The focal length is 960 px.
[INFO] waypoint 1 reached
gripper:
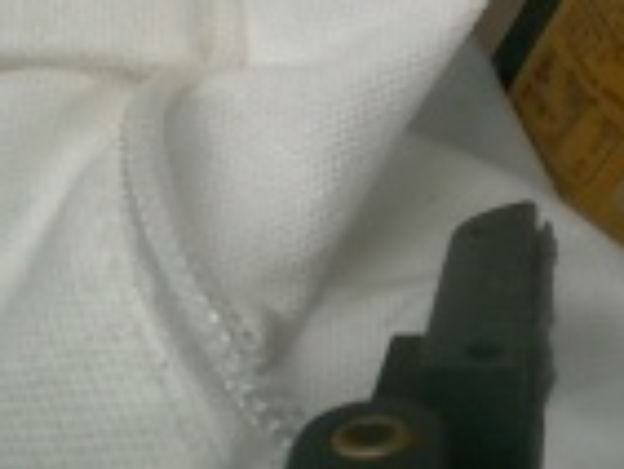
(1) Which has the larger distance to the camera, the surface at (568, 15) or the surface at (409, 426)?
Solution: the surface at (568, 15)
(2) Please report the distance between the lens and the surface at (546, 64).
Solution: around 15.3 centimetres
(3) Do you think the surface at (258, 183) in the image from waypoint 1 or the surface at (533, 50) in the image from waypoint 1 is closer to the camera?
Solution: the surface at (258, 183) in the image from waypoint 1
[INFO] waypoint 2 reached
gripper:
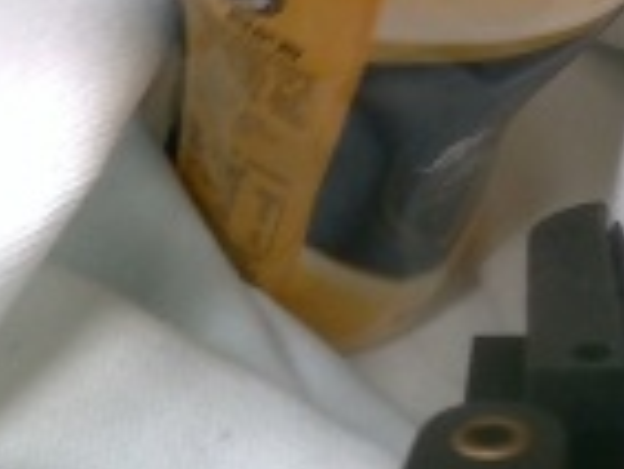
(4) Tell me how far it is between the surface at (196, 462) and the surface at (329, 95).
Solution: around 5.0 centimetres
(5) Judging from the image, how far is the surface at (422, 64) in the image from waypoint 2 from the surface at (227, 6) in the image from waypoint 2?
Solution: around 2.0 centimetres
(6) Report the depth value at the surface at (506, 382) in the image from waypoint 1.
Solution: around 7.1 centimetres
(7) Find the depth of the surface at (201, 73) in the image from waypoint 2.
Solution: around 13.2 centimetres
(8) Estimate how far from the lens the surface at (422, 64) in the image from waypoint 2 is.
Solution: around 9.6 centimetres
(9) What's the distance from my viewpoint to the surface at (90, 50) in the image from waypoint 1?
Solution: around 15.0 centimetres
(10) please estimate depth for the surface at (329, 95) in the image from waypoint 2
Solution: around 10.6 centimetres
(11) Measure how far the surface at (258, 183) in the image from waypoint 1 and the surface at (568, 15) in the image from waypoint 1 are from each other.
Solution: around 5.7 centimetres
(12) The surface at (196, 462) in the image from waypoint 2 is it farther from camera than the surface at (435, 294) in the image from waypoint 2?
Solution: no
